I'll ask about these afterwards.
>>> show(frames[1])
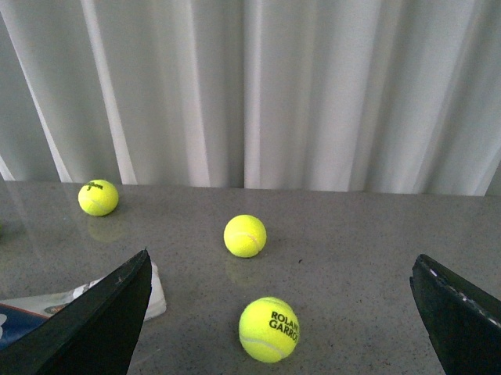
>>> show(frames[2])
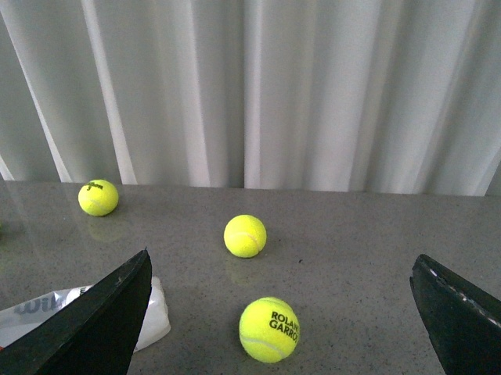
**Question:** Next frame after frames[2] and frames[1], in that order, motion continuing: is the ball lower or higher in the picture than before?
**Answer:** lower

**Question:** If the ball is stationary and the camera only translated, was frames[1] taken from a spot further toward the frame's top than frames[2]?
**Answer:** yes

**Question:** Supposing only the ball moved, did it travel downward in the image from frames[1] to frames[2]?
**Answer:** no

